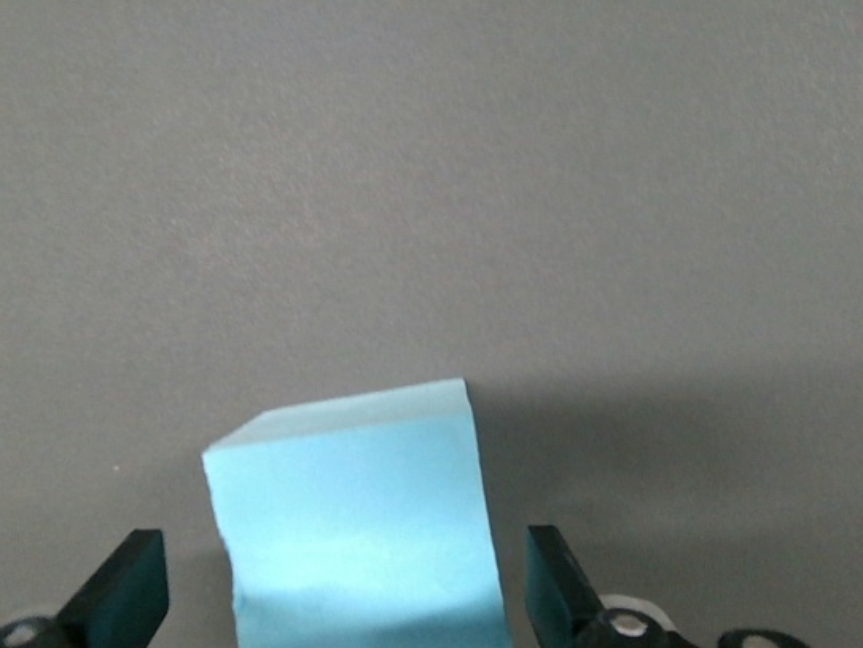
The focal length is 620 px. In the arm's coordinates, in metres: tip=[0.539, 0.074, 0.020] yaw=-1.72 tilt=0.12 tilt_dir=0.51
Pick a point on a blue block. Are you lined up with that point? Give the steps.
Blue block: pixel (352, 518)
Going straight down, the gripper lands at: (348, 568)
Gap right in the image ≈ 0.006 m
Gap up in the image ≈ 0.024 m
Image right, in the arm's axes = (cos(yaw), sin(yaw)) = (cos(-1.72), sin(-1.72)) = (-0.149, -0.989)
Image up, in the arm's axes = (-sin(yaw), cos(yaw)) = (0.989, -0.149)
Move = gap right * image right + gap up * image up = 0.006 * (-0.149, -0.989) + 0.024 * (0.989, -0.149) = (0.023, -0.010) m
Target = tip + move = (0.539, 0.074) + (0.023, -0.010) = (0.562, 0.064) m
Distance to move = sqrt(0.023^2 + (-0.010)^2) = 0.025 m
Lined up (within 0.02 m)? 0.025 >= 0.02, so no
